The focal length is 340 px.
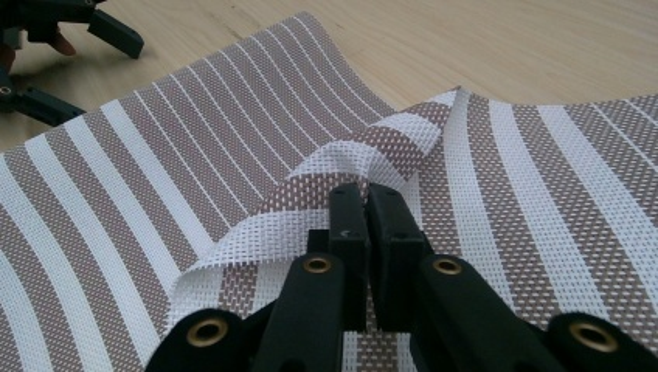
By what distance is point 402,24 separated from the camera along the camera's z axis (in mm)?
312

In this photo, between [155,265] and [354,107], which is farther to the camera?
[354,107]

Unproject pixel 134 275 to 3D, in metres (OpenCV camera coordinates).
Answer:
(-0.107, 0.049, 0.185)

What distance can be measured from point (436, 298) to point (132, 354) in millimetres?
165

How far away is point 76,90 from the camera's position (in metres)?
0.290

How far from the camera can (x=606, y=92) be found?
24.5 centimetres

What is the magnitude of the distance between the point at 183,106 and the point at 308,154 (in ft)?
0.306

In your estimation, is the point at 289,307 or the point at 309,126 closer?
the point at 289,307

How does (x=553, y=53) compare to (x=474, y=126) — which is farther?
(x=553, y=53)

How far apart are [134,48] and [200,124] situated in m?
0.138

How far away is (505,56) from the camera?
27.6cm

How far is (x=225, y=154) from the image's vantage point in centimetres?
22.8

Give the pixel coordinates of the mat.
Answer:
(373, 146)

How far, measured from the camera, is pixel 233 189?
21.5cm

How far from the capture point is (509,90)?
0.828ft

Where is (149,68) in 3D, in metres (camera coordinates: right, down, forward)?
(-0.160, -0.105, 0.300)

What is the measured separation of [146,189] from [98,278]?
0.057 m

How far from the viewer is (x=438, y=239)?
17.4cm
